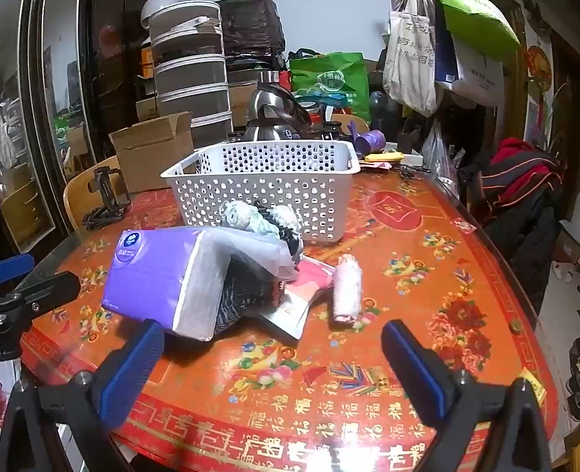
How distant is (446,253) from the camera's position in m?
0.365

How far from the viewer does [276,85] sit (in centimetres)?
55.2

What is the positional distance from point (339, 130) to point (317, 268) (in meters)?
0.650

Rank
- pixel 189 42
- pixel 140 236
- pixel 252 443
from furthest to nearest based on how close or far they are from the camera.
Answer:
pixel 189 42 > pixel 140 236 > pixel 252 443

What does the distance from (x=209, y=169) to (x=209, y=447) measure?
19.42 inches

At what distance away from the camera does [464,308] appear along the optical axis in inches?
10.53

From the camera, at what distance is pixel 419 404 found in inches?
2.66

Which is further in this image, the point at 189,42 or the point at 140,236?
the point at 189,42

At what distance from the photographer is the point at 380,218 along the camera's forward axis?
0.463m

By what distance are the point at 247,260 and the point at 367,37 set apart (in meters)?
1.585

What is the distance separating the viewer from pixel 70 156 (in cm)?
127.3

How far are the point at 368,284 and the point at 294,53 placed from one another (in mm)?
1421

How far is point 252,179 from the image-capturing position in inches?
13.20

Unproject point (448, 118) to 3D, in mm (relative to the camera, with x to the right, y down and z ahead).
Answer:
(637, -466, 803)

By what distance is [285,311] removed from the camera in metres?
0.249

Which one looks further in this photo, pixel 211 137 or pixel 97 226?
pixel 211 137

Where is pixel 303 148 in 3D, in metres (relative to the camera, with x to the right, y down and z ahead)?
(0.028, -0.178, 0.505)

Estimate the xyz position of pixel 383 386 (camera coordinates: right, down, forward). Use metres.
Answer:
(0.091, 0.140, 0.202)

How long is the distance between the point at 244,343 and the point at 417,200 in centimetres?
47.5

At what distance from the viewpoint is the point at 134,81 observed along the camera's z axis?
100.2cm

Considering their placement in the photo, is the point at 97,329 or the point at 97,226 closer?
the point at 97,329

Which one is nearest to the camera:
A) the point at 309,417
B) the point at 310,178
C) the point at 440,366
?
the point at 440,366

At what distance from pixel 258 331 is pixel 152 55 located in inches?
34.43
